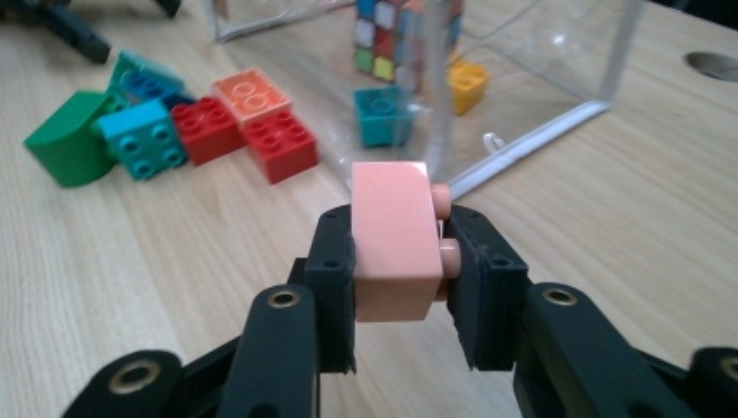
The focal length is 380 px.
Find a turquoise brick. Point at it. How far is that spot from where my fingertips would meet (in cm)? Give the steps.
Where the fingertips would meet: pixel (398, 231), depth ≈ 11.2 cm
Turquoise brick: pixel (136, 129), depth ≈ 19.4 cm
Ahead = object depth − fingertip depth = 19.4 − 11.2 = 8.2 cm
Right of the fingertips ≈ -12.8 cm
Down from the fingertips ≈ -4.7 cm
Distance = √(ahead² + right² + down²) = √(8.2² + (-12.8)² + (-4.7)²) = 15.9 cm
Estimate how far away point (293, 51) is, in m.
0.310
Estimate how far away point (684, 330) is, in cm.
16.2
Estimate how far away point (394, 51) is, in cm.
25.7
